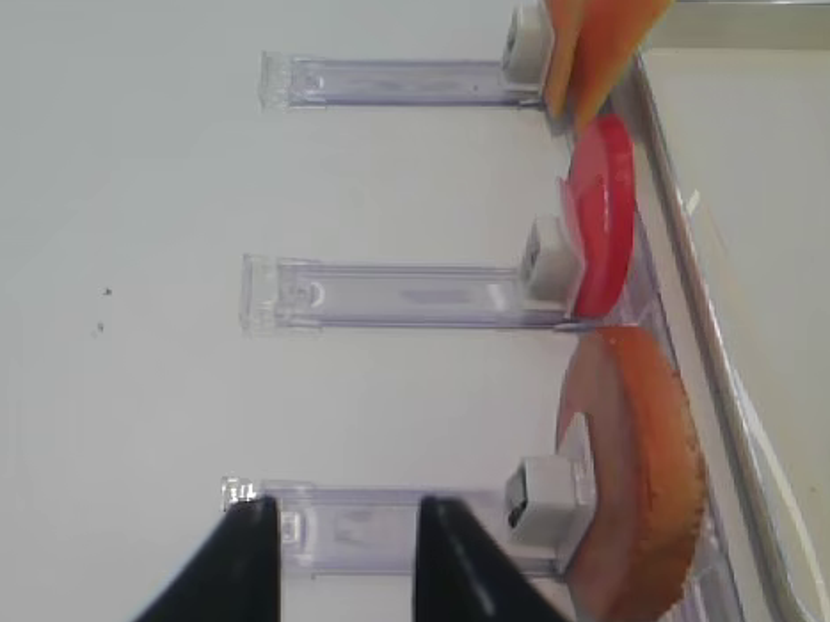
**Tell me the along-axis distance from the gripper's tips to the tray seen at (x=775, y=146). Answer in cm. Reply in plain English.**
Approximately 31 cm.

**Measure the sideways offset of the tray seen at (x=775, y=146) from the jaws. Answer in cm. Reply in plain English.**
Approximately 21 cm right.

